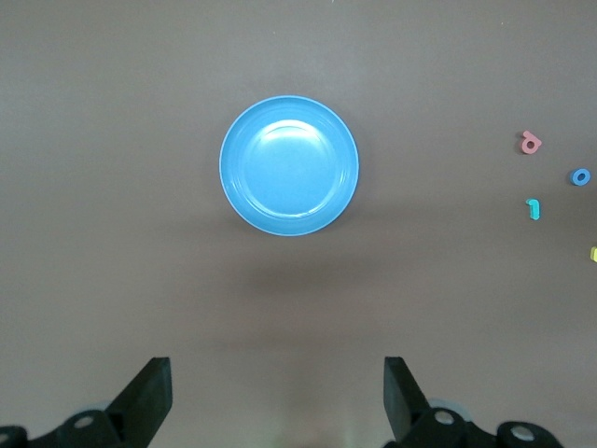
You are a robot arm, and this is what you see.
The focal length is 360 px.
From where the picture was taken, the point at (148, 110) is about 20 in away.
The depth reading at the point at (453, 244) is 22 in.
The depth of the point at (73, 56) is 20 in.
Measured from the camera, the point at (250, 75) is 20 in away.
